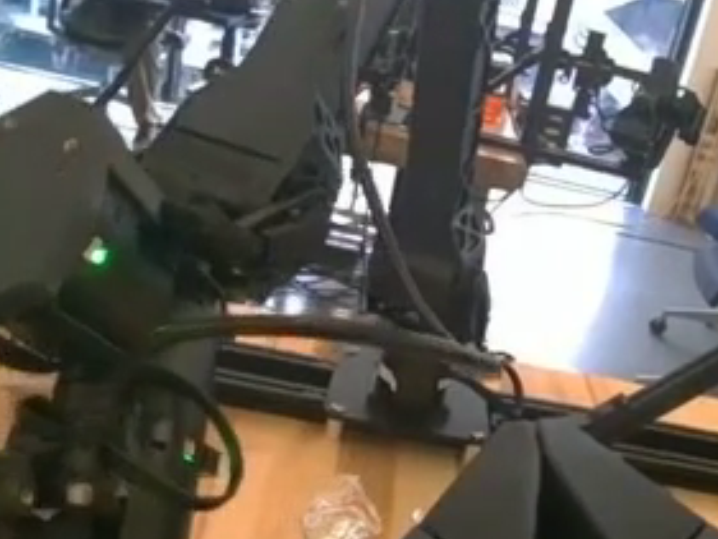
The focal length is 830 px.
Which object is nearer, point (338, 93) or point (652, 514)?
point (652, 514)

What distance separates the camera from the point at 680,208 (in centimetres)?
440.8

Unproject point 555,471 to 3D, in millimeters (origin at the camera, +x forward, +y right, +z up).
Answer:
(85, 21, -21)

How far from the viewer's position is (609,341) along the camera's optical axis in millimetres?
2981

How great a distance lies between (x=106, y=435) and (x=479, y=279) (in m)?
0.379

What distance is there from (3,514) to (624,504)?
20.5 centimetres

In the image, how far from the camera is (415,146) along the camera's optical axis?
55.0 cm

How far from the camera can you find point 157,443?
28.9 centimetres

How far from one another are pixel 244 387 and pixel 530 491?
58.1 centimetres

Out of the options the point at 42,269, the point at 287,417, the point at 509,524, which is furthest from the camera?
the point at 287,417

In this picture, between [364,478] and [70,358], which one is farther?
[364,478]

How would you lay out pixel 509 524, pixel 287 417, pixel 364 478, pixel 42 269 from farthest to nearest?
1. pixel 287 417
2. pixel 364 478
3. pixel 42 269
4. pixel 509 524

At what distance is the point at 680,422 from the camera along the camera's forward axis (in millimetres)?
706

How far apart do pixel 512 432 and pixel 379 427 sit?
0.540 metres

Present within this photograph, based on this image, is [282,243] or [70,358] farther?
[282,243]

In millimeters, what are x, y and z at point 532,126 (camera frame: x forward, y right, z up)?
(2112, 451, 368)

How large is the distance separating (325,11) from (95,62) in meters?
4.162

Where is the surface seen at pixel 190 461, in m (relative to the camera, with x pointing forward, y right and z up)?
(0.300, -0.059, -0.068)

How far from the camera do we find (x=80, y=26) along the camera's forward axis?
157.83 inches

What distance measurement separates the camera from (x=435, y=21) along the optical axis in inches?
19.97

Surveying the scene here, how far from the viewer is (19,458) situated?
236 mm

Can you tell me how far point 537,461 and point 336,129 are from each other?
0.935ft

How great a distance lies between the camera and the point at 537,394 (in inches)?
28.84
